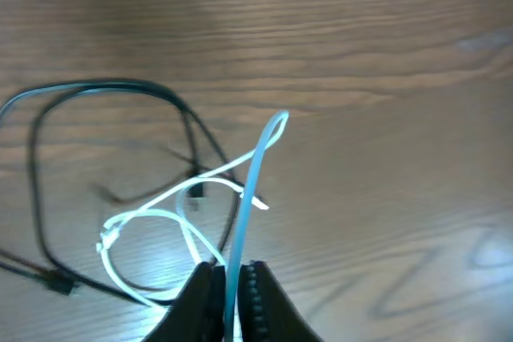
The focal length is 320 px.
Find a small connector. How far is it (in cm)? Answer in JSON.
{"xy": [61, 284], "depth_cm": 25.7}
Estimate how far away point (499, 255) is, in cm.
38.6
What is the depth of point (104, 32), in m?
0.266
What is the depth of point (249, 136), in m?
0.300
